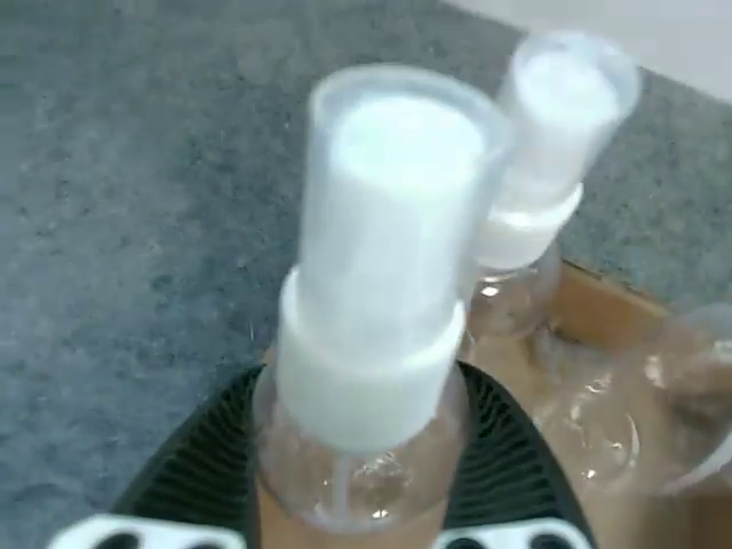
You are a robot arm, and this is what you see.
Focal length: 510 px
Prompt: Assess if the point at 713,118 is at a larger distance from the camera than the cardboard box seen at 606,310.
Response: yes

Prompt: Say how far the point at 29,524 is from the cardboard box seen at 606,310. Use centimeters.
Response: 20.4 centimeters

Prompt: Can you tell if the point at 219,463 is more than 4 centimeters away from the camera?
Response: yes

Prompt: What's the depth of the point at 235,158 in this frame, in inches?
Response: 9.1 inches

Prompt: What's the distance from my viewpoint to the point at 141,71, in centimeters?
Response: 25.2 centimeters

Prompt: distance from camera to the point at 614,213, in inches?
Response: 8.9 inches

